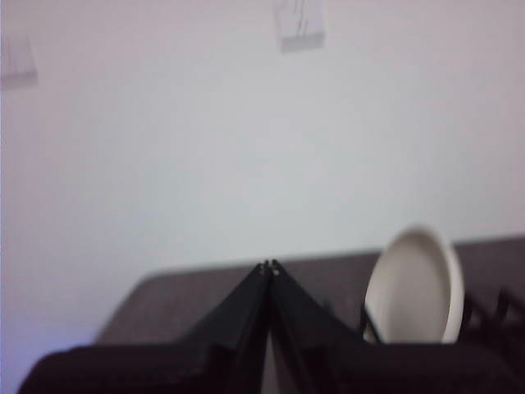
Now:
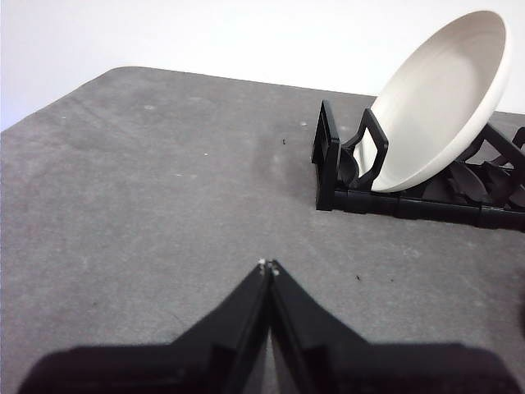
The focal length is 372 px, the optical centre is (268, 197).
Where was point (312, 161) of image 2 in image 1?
hidden
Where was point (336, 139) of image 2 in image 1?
hidden
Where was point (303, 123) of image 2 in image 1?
hidden
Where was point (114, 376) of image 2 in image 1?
on the gripper
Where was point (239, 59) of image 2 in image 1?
[245, 247]
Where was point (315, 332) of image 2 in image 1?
on the gripper
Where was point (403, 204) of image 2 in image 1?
out of view
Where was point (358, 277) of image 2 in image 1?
out of view
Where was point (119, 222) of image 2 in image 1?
out of view
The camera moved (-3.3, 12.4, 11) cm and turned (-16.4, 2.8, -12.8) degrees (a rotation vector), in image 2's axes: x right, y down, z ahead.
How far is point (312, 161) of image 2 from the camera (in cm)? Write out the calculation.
Match in image 1: hidden, so can't triangulate
Estimated depth: about 46.8 cm
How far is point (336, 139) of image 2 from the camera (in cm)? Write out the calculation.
Match in image 1: hidden, so can't triangulate
Estimated depth: about 34.9 cm
